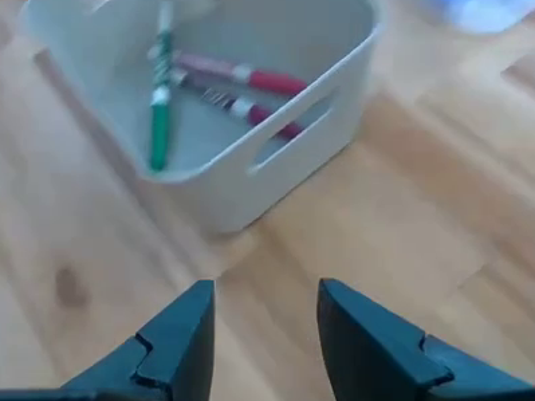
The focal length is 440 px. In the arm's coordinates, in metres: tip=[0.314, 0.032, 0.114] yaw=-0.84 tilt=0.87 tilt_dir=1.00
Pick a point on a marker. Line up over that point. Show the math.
Marker: at (238, 105)
Going straight down, the gripper lands at: (328, 368)
Error right in the picture ≈ -0.040 m
Error up in the picture ≈ 0.165 m
Picture right, in the arm's axes = (cos(yaw), sin(yaw)) = (cos(-0.84), sin(-0.84)) = (0.667, -0.745)
Picture up, in the arm's axes = (-sin(yaw), cos(yaw)) = (0.745, 0.667)
Move = error right · picture right + error up · picture up = -0.040 · (0.667, -0.745) + 0.165 · (0.745, 0.667) = (0.096, 0.140) m
New position = tip + move = (0.314, 0.032) + (0.096, 0.140) = (0.410, 0.172) m
Distance to move = √(0.096² + 0.140²) = 0.170 m
Already lined up (within 0.02 m)? 0.170 ≥ 0.02, so no
